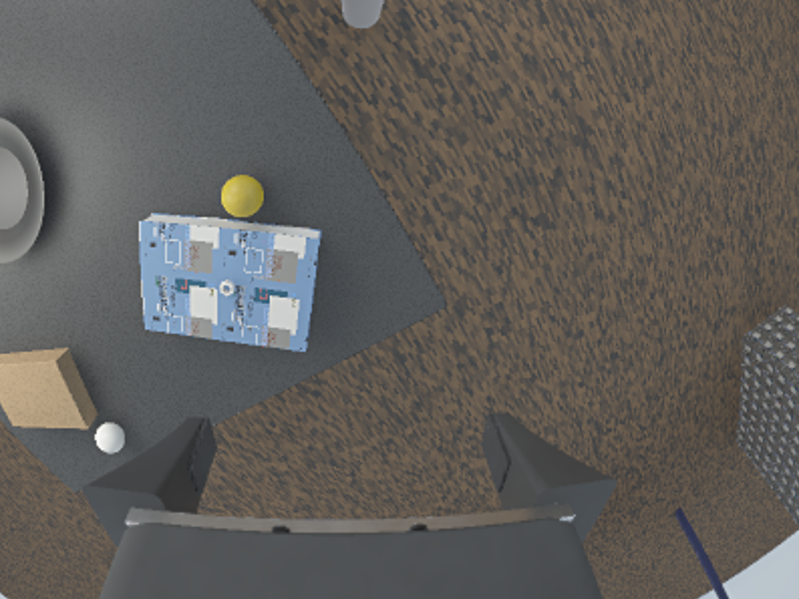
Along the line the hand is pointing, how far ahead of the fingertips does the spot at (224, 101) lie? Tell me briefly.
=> The spot at (224, 101) is 30.6 cm ahead.
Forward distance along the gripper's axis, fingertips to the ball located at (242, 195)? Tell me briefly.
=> Looks like 26.7 cm.
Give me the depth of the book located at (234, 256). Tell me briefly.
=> I'd say 40.3 cm.
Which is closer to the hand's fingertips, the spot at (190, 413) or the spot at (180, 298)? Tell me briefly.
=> Go with the spot at (180, 298).
